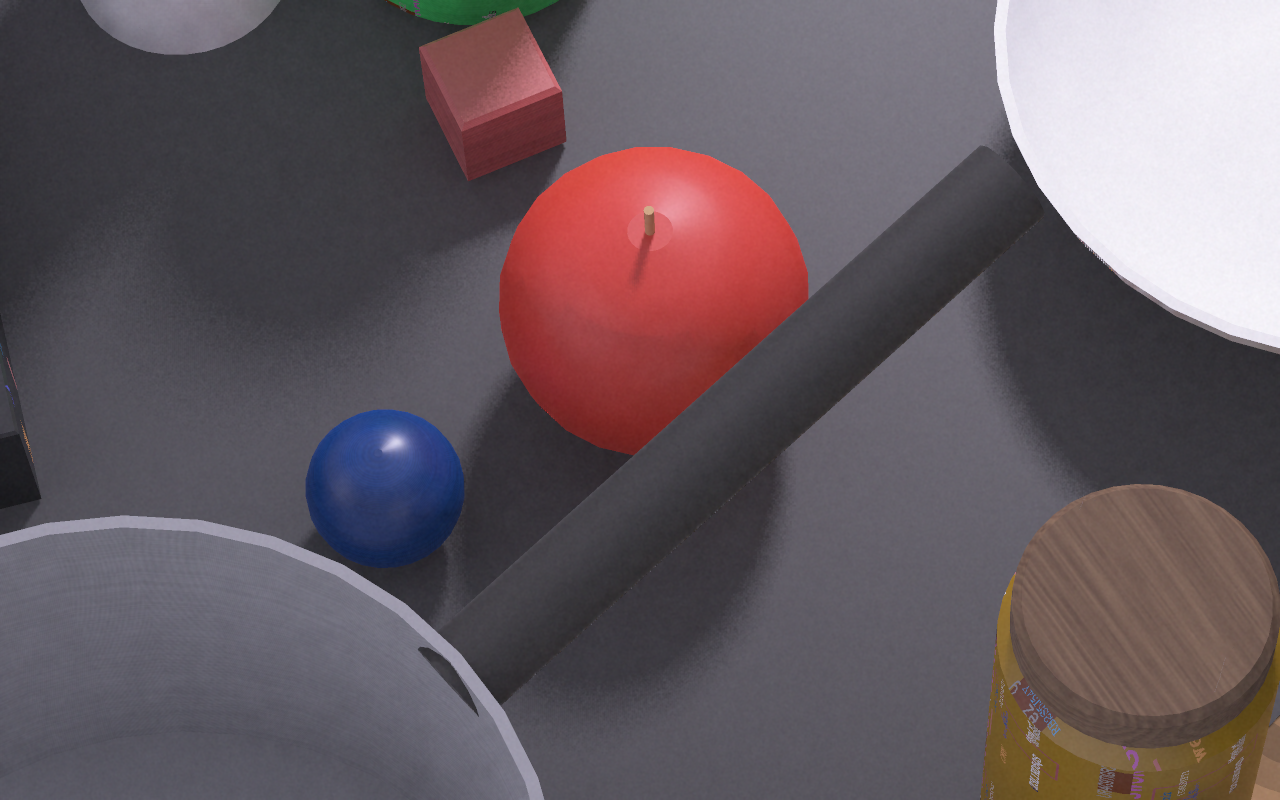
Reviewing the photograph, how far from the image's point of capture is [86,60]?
3.921 ft

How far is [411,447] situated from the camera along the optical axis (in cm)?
109.6

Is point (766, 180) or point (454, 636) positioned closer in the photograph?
point (454, 636)

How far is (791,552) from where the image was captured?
1122 millimetres

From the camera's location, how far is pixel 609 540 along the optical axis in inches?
38.96

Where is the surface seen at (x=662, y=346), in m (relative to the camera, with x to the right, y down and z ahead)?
(0.005, -0.013, 1.078)

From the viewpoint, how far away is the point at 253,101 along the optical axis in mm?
1187

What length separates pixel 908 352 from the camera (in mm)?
1147

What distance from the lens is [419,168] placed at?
3.859 feet

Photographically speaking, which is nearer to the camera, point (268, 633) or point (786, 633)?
point (268, 633)

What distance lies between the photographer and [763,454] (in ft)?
3.27

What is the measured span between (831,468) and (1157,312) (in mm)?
96

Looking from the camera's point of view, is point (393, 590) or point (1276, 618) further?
point (393, 590)

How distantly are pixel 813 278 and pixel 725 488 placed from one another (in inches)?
6.74

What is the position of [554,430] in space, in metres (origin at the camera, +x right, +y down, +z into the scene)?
(-0.022, 0.008, 1.140)

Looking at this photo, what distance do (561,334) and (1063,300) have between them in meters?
0.15

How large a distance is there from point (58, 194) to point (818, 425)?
8.36 inches
